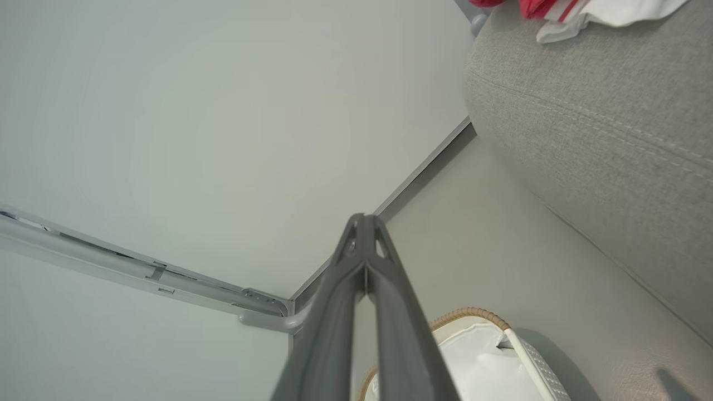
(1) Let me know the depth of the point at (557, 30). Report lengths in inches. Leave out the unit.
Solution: 8.0
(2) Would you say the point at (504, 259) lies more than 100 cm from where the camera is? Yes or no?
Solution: No.
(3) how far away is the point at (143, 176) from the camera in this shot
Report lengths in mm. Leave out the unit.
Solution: 621
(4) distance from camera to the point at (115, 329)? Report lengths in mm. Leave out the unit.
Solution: 559
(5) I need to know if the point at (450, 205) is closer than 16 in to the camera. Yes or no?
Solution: No.
